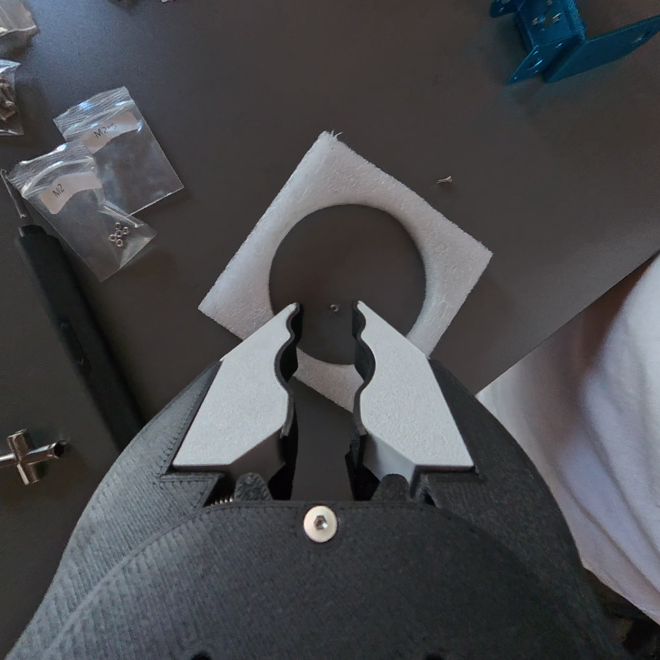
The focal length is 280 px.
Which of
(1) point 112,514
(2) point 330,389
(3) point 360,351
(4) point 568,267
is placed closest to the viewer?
(1) point 112,514

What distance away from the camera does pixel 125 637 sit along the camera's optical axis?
0.039m

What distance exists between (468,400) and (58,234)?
0.207 metres

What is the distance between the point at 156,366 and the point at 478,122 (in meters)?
0.238

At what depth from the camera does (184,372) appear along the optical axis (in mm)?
152

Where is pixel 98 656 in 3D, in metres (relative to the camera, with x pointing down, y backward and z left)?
(0.044, -0.037, 0.031)

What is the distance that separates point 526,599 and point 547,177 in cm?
21.8

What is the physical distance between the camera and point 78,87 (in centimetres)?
15.1

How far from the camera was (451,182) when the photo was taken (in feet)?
0.555

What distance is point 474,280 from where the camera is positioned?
6.29 inches

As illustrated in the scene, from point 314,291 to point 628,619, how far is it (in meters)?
1.731

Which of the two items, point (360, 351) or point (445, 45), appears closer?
point (360, 351)

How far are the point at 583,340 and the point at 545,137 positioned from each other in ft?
0.454

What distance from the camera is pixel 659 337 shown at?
165 mm

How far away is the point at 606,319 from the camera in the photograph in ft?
0.625

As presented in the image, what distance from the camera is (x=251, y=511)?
0.170 feet

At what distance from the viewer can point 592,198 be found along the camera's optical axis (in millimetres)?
177

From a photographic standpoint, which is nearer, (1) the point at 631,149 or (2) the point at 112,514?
(2) the point at 112,514

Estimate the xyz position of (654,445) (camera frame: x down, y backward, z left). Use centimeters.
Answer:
(6.3, -15.1, -17.5)

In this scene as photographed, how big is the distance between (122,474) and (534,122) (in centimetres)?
26.4

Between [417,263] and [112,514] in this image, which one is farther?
[417,263]

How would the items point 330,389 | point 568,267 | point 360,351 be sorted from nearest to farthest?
point 360,351 < point 330,389 < point 568,267

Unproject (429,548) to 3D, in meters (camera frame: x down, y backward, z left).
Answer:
(0.037, -0.047, -0.017)
